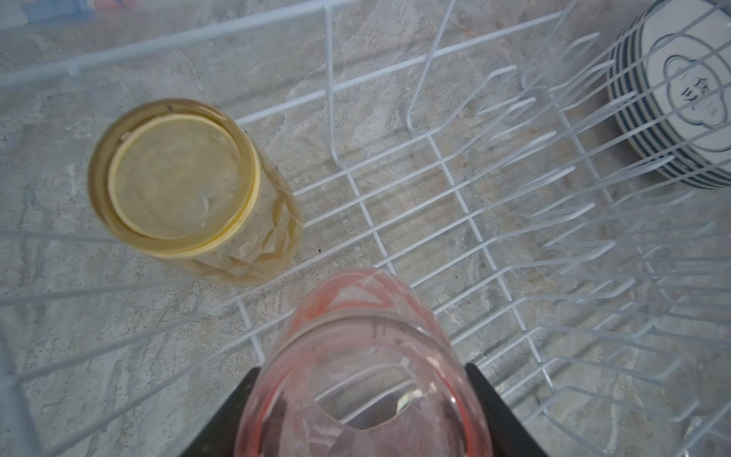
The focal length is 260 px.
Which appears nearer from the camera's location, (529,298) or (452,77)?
(529,298)

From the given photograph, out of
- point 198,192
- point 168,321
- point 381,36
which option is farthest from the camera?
point 381,36

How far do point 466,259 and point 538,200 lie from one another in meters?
0.102

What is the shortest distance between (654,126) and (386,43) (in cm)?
26.8

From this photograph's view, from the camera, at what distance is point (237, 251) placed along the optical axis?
0.119 metres

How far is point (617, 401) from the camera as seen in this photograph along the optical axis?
23.5cm

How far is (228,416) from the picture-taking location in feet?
0.201

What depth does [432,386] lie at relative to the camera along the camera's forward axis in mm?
69

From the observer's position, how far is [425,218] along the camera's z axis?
9.37 inches

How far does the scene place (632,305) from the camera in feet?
0.848

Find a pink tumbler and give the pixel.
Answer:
(364, 316)

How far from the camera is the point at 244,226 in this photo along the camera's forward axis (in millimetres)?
110

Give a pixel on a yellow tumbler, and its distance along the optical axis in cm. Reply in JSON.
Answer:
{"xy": [178, 178], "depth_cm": 10.6}

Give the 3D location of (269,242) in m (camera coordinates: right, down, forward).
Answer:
(-0.049, 0.004, 0.138)

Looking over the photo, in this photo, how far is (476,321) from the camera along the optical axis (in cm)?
22.9

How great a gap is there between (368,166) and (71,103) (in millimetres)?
249

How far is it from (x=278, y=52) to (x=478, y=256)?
0.262 m

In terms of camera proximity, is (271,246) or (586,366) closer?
(271,246)

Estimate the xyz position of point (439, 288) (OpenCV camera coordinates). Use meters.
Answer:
(0.072, 0.046, 0.229)
